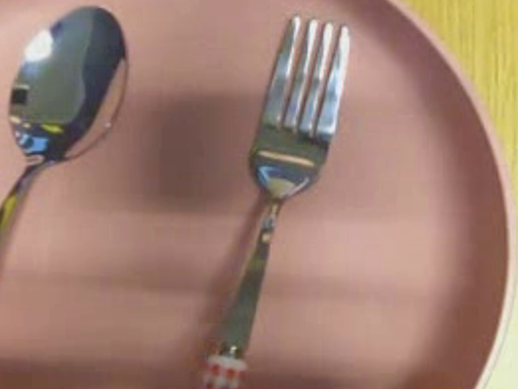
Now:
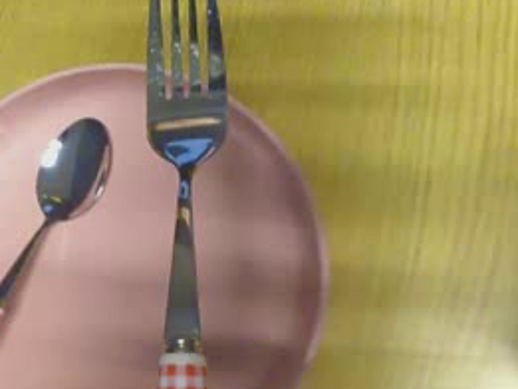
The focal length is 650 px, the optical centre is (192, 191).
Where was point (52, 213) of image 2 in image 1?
[41, 152]
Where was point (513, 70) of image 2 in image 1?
out of view
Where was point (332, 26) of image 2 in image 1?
out of view
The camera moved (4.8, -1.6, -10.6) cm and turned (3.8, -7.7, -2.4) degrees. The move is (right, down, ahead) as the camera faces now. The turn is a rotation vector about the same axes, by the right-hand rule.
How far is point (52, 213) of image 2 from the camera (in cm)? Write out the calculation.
Match in image 1: (41, 152)
Lens distortion: too large to triangulate
Depth ≈ 30.7 cm
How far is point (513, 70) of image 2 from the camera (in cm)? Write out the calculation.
Match in image 1: out of view, so can't triangulate
Depth ≈ 26.6 cm
